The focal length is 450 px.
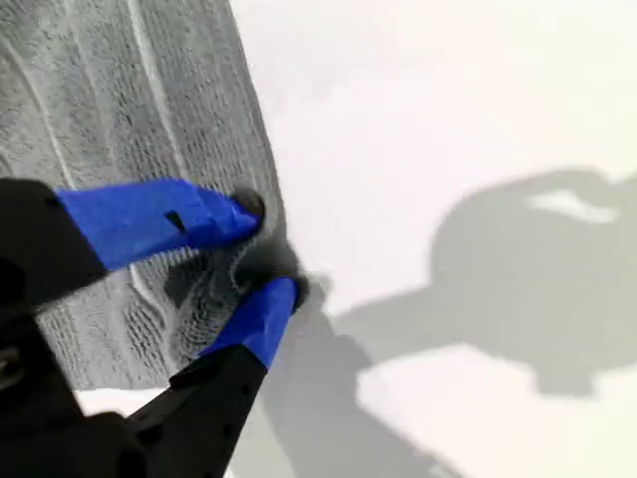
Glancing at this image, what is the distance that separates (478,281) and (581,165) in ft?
0.130

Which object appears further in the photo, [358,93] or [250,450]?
[250,450]

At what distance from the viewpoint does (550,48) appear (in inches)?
4.16

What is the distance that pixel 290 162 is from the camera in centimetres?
13.7

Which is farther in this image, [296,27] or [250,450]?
[250,450]

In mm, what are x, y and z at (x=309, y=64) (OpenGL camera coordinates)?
(-4, 49, -127)

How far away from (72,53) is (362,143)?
0.337ft

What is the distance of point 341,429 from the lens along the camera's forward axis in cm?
15.8

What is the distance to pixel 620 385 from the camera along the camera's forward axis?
0.399 feet

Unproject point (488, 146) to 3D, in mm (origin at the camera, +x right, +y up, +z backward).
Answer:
(43, 24, -117)

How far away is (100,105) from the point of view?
0.150 metres

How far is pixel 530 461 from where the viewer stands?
5.36 inches

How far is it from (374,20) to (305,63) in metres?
0.022

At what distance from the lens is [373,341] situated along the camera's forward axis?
14.4 centimetres

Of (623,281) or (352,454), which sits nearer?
(623,281)

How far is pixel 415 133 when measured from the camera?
4.82 inches

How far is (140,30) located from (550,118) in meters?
0.121

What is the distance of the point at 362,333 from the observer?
5.71 inches

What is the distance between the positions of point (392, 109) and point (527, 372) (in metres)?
0.084

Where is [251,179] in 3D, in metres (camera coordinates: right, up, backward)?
(-0.022, 0.018, -0.142)

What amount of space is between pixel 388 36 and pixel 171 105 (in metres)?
0.070
